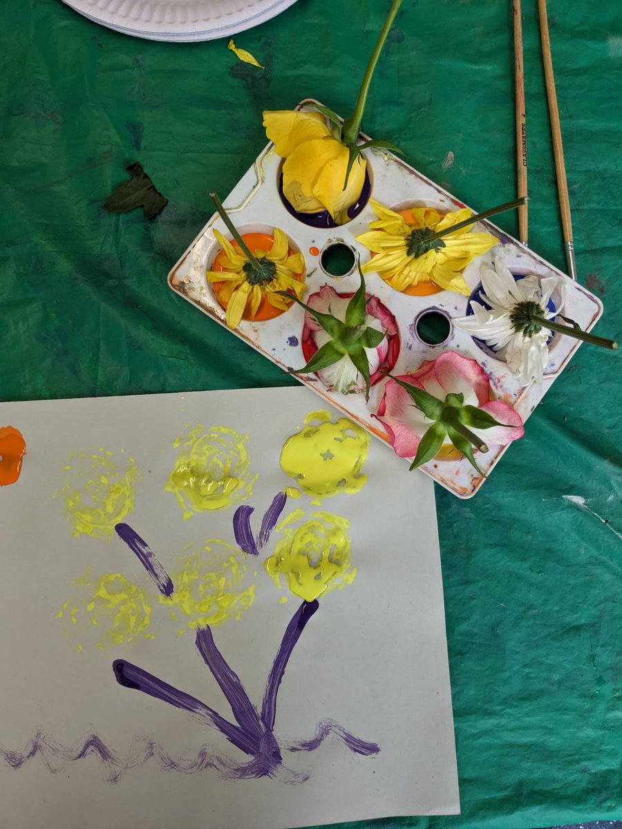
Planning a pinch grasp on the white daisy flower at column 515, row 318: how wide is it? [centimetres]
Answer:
7.2 cm
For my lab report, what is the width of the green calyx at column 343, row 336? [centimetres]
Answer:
5.4 cm
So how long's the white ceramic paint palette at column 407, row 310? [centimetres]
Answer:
22.1 cm
